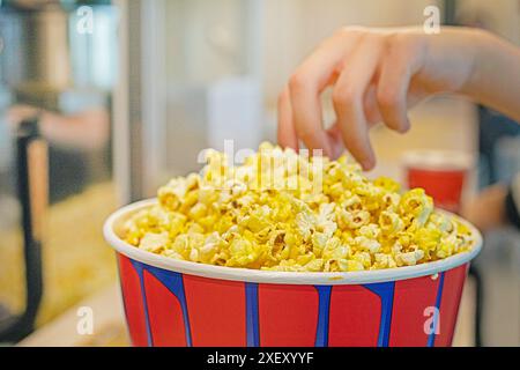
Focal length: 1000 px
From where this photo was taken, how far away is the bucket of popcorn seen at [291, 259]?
Its depth is about 20.0 inches.
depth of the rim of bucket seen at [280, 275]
The rim of bucket seen at [280, 275] sits about 19.1 inches away.
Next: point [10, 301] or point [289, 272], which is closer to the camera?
Point [289, 272] is the nearer one.
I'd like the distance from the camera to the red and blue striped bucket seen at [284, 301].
About 19.3 inches from the camera.
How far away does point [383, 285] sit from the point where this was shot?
That's 19.6 inches.
